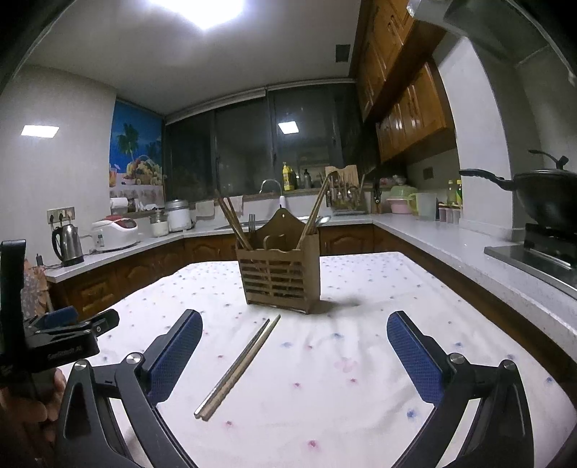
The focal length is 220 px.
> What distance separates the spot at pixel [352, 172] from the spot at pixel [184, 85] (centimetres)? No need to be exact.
188 centimetres
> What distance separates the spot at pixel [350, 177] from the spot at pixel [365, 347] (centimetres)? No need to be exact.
167 centimetres
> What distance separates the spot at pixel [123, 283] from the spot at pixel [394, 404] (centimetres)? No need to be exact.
134 centimetres
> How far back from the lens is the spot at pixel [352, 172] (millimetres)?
1763 millimetres
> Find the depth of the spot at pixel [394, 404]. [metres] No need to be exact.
0.16 metres
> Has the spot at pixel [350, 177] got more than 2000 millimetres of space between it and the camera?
no
